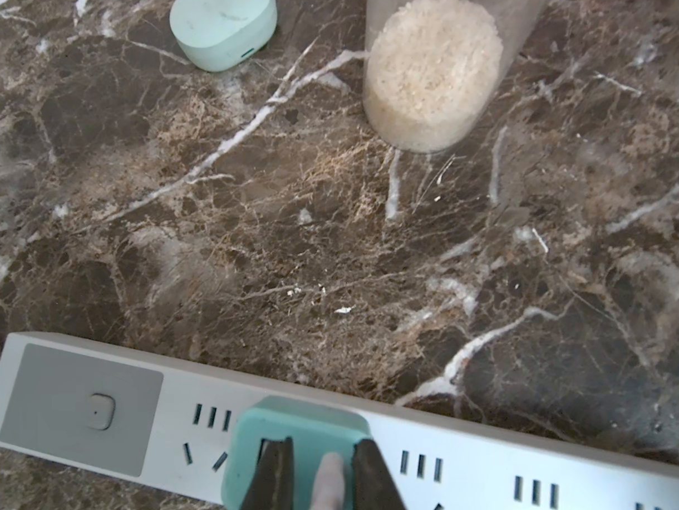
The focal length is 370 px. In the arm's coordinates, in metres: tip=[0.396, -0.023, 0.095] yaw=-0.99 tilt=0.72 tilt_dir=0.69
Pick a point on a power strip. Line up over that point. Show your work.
Power strip: at (531, 508)
Where the gripper would land: (321, 457)
Gap right in the image ≈ 0.073 m
Gap up in the image ≈ -0.027 m
Image right, in the arm's axes = (cos(yaw), sin(yaw)) = (cos(-0.99), sin(-0.99)) = (0.549, -0.836)
Image up, in the arm's axes = (-sin(yaw), cos(yaw)) = (0.836, 0.549)
Move = gap right × image right + gap up × image up = 0.073 × (0.549, -0.836) + (-0.027) × (0.836, 0.549) = (0.018, -0.076) m
Target = tip + move = (0.396, -0.023) + (0.018, -0.076) = (0.414, -0.099) m
Length of the move = √(0.018² + (-0.076)²) = 0.078 m
Lined up before moving (within 0.02 m)? 0.078 ≥ 0.02, so no
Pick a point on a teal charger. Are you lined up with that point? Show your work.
Teal charger: at (323, 429)
Where the gripper would land: (321, 457)
Gap right in the image ≈ 0.000 m
Gap up in the image ≈ 0.006 m
Image right, in the arm's axes = (cos(yaw), sin(yaw)) = (cos(-0.99), sin(-0.99)) = (0.549, -0.836)
Image up, in the arm's axes = (-sin(yaw), cos(yaw)) = (0.836, 0.549)
Move = gap right × image right + gap up × image up = 0.000 × (0.549, -0.836) + 0.006 × (0.836, 0.549) = (0.005, 0.003) m
Target = tip + move = (0.396, -0.023) + (0.005, 0.003) = (0.401, -0.020) m
Length of the move = √(0.005² + 0.003²) = 0.006 m
Lined up (within 0.02 m)? 0.006 < 0.02, so yes
